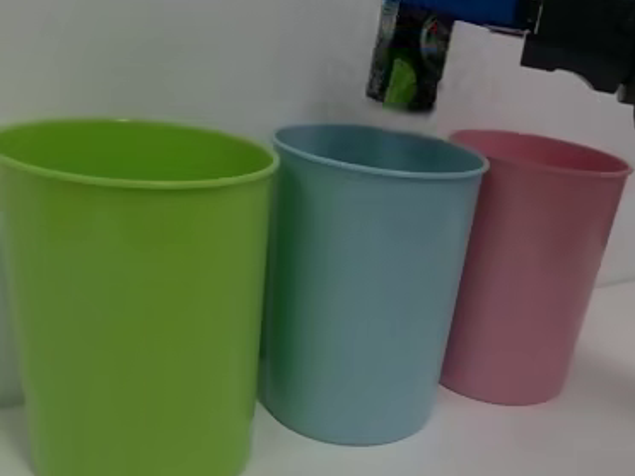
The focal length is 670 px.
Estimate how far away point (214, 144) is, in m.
0.468
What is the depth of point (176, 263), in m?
0.360
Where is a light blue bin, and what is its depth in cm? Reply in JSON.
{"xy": [366, 265], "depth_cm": 44.6}
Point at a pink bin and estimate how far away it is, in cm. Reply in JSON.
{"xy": [541, 227], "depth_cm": 52.1}
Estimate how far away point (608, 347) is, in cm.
74.9
